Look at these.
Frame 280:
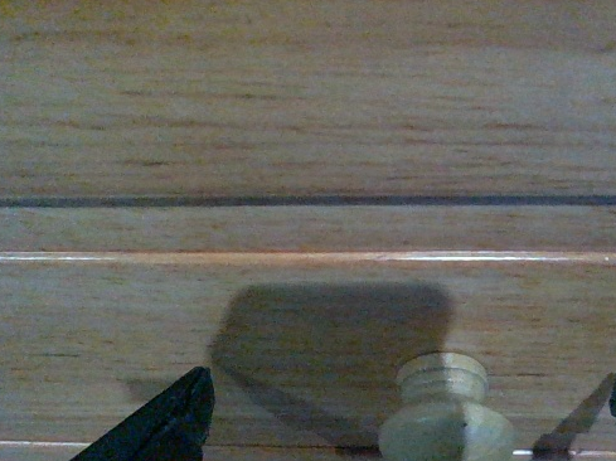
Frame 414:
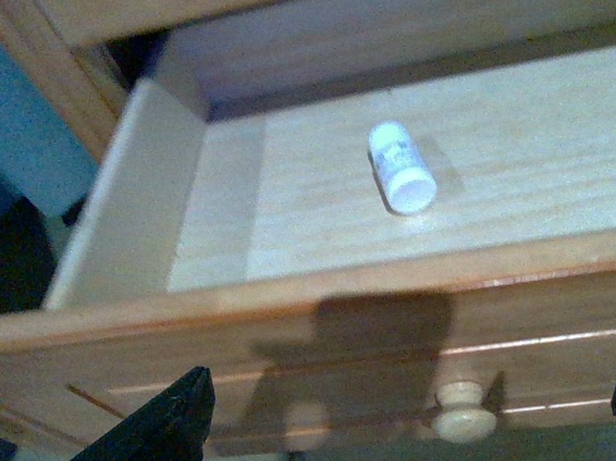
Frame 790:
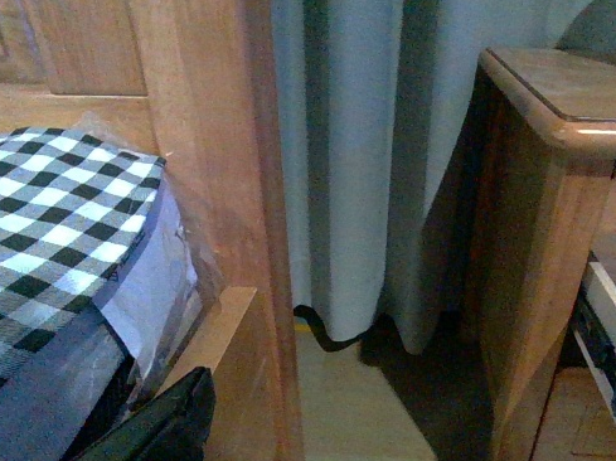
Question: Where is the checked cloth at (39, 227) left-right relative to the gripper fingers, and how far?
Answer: 6.0 in left.

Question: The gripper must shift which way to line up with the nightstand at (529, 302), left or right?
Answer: Right, I think.

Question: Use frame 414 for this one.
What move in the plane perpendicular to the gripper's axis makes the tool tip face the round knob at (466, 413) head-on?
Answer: Move 1.1 in right and 2.6 in down.

